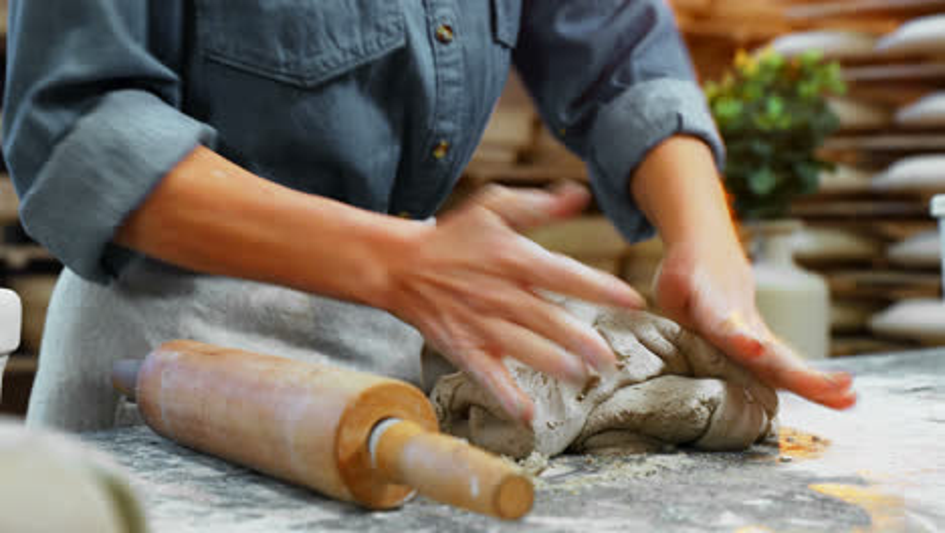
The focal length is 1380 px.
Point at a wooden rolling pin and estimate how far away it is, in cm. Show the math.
Location: (318, 427)
Edge pixels: (116, 366), (532, 491)
Span in the image = sqrt((532 - 116)**2 + (491 - 366)**2) = 434 px
Physical span ~ 28.0 cm
Distance from the camera = focal length * physical span / span in the image = 1380 * 28.0 / 434 = 89.0 cm
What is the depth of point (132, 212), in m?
1.028
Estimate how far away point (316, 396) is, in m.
0.886
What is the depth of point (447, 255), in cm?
95.2
